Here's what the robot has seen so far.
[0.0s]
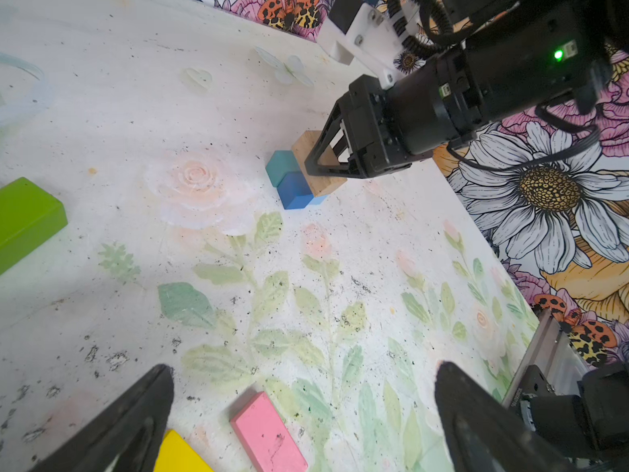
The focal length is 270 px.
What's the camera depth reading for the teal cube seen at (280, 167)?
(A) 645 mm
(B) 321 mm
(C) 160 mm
(B)
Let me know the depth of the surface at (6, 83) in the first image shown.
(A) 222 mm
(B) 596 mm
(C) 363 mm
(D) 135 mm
(A)
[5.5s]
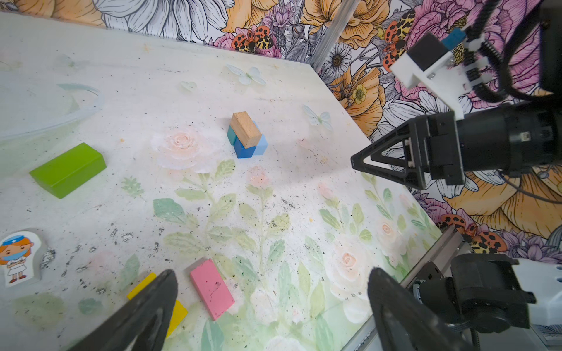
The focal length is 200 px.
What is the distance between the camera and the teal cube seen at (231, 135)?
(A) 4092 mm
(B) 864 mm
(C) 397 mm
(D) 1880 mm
(C)
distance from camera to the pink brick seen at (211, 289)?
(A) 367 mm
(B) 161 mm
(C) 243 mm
(C)
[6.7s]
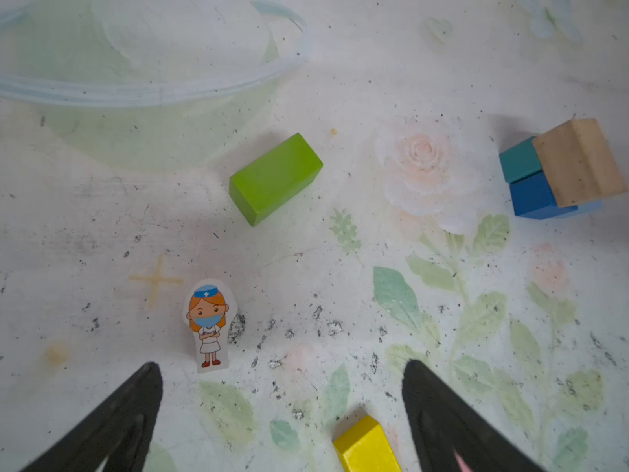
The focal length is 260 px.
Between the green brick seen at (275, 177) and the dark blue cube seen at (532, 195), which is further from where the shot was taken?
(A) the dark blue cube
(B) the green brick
(A)
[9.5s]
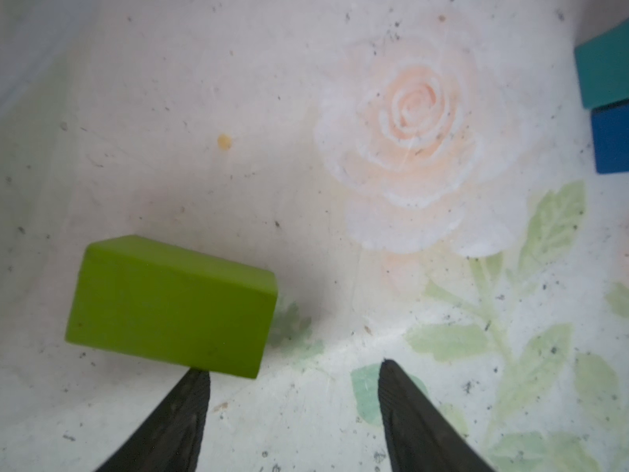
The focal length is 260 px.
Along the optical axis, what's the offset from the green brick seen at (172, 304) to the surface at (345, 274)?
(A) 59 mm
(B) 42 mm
(B)
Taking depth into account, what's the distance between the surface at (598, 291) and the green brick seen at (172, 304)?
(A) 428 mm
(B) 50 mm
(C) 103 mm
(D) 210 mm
(D)
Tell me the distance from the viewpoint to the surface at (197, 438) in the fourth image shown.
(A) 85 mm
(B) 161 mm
(A)
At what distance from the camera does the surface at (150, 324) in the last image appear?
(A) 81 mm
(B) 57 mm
(A)
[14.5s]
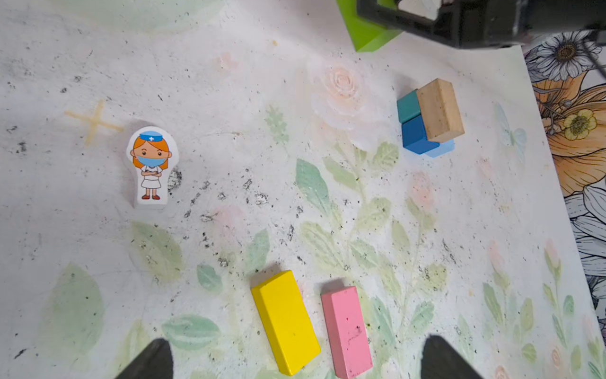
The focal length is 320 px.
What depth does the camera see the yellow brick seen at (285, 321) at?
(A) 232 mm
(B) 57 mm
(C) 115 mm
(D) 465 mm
(A)
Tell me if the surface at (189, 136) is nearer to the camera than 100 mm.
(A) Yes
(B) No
(B)
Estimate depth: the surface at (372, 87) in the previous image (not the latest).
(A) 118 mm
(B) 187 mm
(A)
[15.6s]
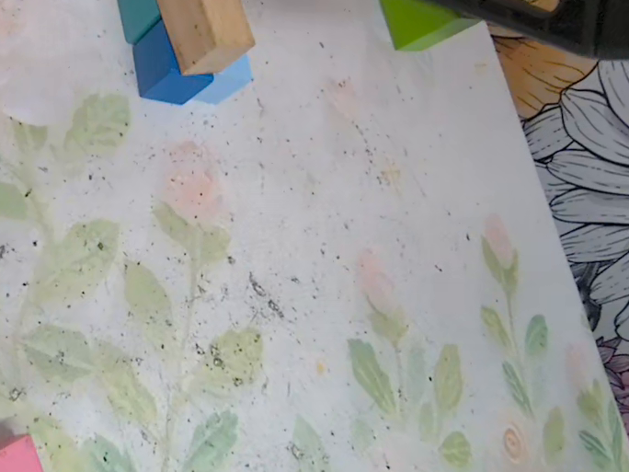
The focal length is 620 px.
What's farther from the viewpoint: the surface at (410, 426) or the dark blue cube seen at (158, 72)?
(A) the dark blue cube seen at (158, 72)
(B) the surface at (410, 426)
(B)
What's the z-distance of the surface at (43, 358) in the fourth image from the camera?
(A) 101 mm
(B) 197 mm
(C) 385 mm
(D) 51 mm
(A)
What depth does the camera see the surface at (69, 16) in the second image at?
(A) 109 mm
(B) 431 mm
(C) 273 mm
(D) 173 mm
(B)
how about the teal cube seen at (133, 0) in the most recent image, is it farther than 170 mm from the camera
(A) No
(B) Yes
(B)
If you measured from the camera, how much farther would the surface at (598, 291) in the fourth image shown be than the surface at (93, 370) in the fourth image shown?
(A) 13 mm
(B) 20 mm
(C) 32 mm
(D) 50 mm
(D)
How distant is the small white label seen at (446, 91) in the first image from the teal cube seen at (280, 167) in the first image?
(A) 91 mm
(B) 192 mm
(B)
